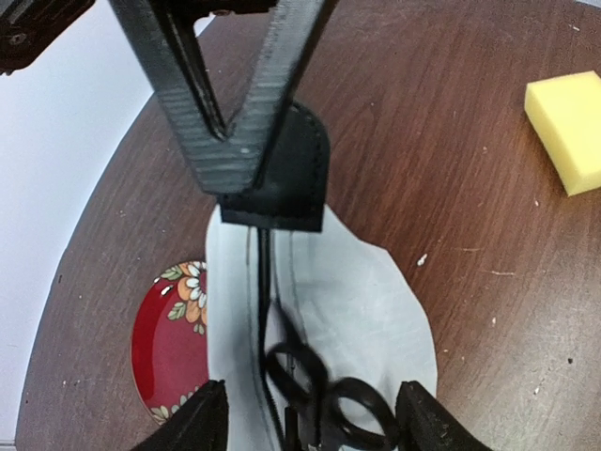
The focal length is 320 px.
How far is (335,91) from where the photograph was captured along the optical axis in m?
0.292

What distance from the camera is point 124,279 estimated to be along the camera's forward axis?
13.26 inches

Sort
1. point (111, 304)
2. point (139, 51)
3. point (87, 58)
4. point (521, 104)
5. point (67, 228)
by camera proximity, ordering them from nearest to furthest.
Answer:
1. point (139, 51)
2. point (521, 104)
3. point (111, 304)
4. point (87, 58)
5. point (67, 228)

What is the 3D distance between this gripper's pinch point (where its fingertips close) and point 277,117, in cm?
8.4

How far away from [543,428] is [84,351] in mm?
492

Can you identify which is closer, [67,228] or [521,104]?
[521,104]

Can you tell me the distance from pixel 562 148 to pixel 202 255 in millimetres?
313

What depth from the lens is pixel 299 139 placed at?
0.082 metres

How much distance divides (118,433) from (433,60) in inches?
20.38

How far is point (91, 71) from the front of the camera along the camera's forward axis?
0.401 m

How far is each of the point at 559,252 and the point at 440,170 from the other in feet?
0.348

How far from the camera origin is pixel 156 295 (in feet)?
0.917

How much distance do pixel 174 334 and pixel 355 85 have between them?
0.963 ft

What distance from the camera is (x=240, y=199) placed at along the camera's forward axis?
0.291 feet

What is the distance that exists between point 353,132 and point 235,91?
0.189 metres

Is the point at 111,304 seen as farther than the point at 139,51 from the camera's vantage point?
Yes

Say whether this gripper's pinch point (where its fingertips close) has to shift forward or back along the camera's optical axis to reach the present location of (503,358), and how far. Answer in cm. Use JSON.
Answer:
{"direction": "forward", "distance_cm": 6.9}

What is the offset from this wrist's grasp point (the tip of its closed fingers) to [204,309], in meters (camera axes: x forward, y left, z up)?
(0.166, 0.092, -0.012)

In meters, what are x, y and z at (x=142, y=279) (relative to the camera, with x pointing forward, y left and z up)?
(0.321, 0.188, -0.050)

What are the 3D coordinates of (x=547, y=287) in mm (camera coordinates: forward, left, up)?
(163, -155, -34)

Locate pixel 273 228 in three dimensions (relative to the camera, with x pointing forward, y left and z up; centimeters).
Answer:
(9.4, 1.1, 0.2)

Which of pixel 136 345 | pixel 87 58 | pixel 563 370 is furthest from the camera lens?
pixel 87 58

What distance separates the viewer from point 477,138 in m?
0.216

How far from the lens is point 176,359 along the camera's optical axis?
0.841 feet

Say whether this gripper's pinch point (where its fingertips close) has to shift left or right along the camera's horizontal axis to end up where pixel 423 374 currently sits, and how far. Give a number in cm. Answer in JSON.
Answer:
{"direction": "right", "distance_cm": 6.8}

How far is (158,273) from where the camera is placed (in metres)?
0.311

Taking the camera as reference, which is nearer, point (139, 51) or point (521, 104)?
point (139, 51)
